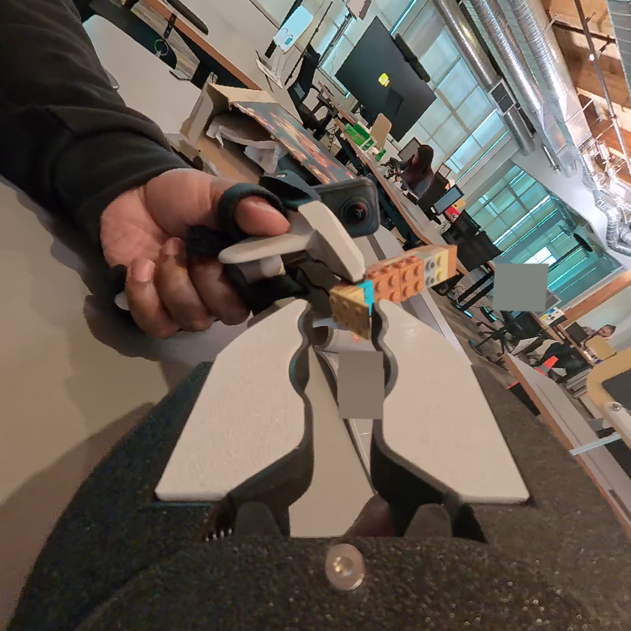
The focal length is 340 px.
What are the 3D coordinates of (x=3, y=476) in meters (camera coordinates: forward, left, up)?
(0.153, 0.130, -0.069)

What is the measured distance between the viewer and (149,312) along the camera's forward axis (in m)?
0.212

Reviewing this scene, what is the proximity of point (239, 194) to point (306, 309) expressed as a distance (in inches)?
3.94

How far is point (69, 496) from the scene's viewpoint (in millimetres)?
161

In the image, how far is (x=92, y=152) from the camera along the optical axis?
248mm

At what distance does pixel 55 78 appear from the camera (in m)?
0.255

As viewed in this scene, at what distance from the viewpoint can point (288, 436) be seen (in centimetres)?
7.3

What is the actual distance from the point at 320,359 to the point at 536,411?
169.6 centimetres

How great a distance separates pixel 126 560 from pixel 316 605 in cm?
3.1

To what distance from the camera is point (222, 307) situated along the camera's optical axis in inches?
8.35

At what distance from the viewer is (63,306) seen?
222 mm

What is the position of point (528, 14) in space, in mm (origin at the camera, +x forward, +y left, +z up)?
(3964, -2482, 3460)

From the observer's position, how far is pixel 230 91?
0.520m

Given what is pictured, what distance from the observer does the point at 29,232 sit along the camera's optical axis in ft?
0.798

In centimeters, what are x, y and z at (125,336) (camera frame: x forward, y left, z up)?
(23.4, 12.1, -1.6)

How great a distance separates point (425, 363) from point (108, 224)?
22.9 centimetres

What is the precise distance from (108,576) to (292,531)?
188mm
